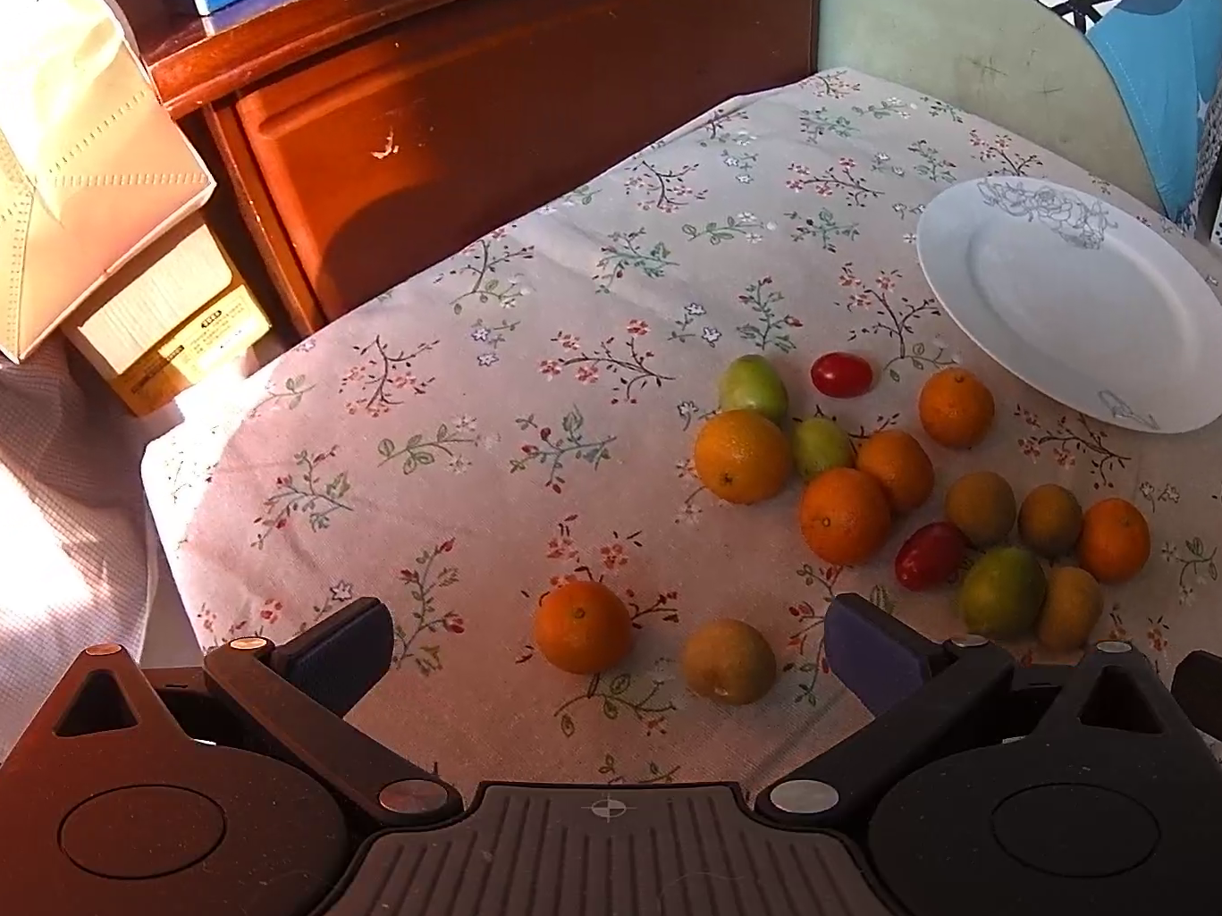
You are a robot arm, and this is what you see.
> Camera-to-kiwi seen at (728, 662) range?
185 millimeters
> Camera-to-empty white plate seen at (1074, 297) range?
293 millimeters
> Camera-to-wooden cabinet seen at (519, 84) range?
335 millimeters
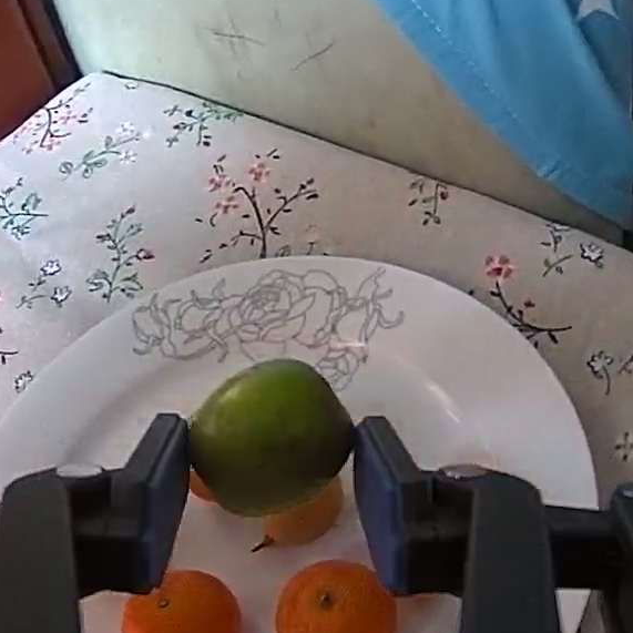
> Camera-to-green fruit seen at (273, 437) range?
134 millimeters
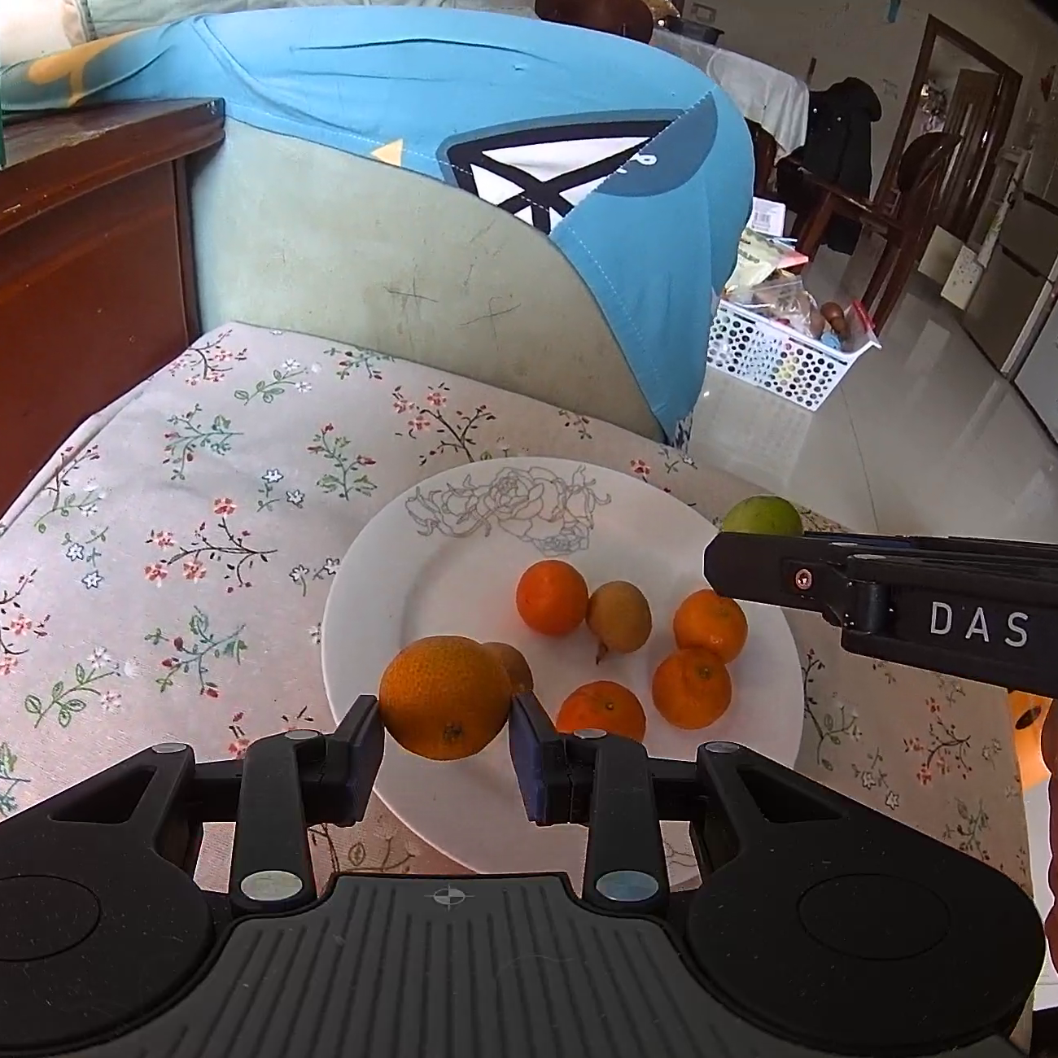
> Camera-to-brownish fruit seen at (620, 616) range?
232 millimeters
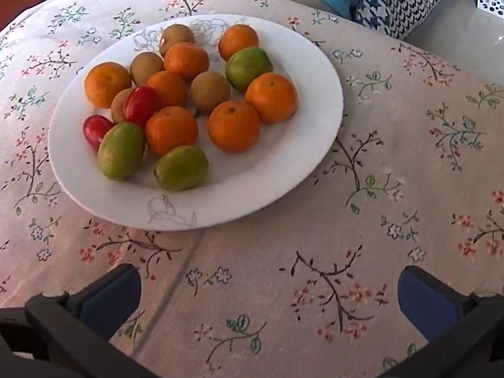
> Camera-to-green fruit seen at (181, 167) range?
225 millimeters
